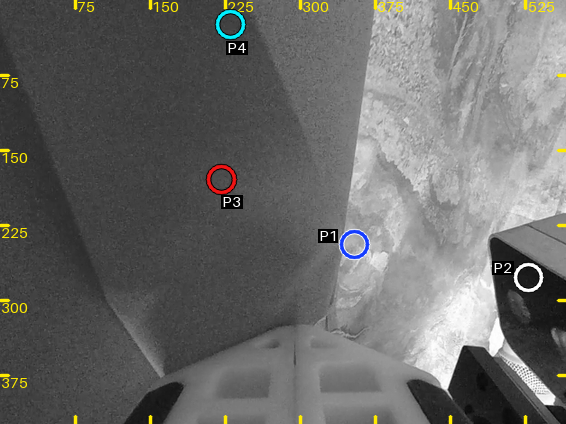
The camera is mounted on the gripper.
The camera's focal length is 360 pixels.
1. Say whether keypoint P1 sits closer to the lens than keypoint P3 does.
no
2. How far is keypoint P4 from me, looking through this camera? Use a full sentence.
Keypoint P4 sits 0.058 m from the camera.
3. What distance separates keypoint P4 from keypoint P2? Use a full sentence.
The estimated distance from keypoint P2 to keypoint P4 is 0.093 m.
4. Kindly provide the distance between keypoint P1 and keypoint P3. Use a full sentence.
Going straight from keypoint P1 to keypoint P3 covers 0.054 m.
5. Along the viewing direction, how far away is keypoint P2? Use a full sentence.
Seen from the camera, keypoint P2 lies at a depth of 0.090 m.
